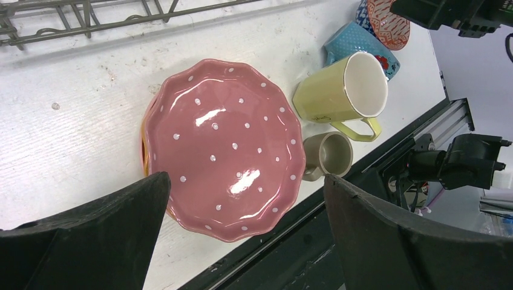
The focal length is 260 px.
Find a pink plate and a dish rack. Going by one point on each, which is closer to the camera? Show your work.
Pink plate: at (223, 127), depth ≈ 29.4 cm
Dish rack: at (13, 38), depth ≈ 24.0 cm
Compare the depths: 24.0 < 29.4
Closer: dish rack
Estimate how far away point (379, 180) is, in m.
0.499
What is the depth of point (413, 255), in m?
0.064
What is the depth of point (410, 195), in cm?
54.5
